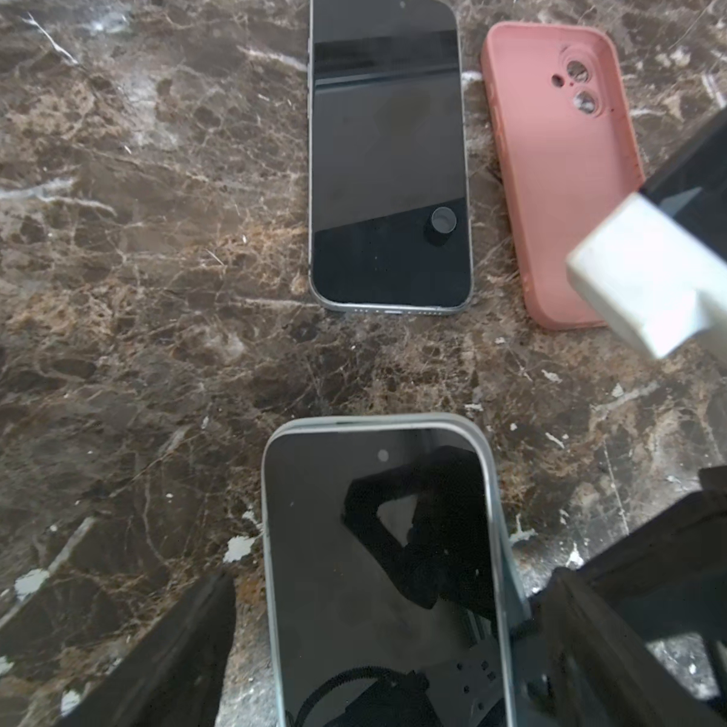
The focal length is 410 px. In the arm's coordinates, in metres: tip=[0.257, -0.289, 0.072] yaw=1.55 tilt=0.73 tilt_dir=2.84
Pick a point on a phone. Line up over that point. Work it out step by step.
Phone: at (389, 225)
Where the gripper would land: (361, 572)
Error right in the picture ≈ 0.016 m
Error up in the picture ≈ 0.122 m
Picture right, in the arm's axes = (cos(yaw), sin(yaw)) = (cos(1.55), sin(1.55)) = (0.021, 1.000)
Picture up, in the arm's axes = (-sin(yaw), cos(yaw)) = (-1.000, 0.021)
Move = error right × picture right + error up × picture up = 0.016 × (0.021, 1.000) + 0.122 × (-1.000, 0.021) = (-0.122, 0.019) m
Goal = tip + move = (0.257, -0.289) + (-0.122, 0.019) = (0.135, -0.270) m
Distance to move = √((-0.122)² + 0.019²) = 0.123 m
Already lined up (within 0.02 m)? 0.123 ≥ 0.02, so no
